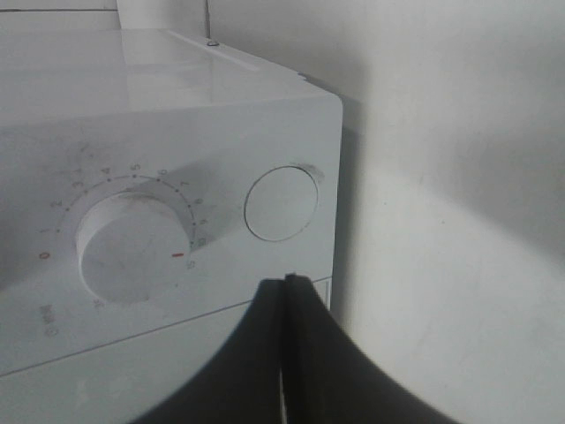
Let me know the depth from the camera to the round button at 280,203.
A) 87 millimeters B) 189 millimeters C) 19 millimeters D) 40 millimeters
B) 189 millimeters

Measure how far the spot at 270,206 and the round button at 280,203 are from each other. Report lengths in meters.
0.005 meters

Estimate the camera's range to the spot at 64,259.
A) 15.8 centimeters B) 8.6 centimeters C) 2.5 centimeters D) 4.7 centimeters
A) 15.8 centimeters

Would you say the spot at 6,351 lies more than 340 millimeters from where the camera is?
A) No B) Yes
A) No

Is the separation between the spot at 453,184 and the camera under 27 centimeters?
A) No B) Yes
B) Yes

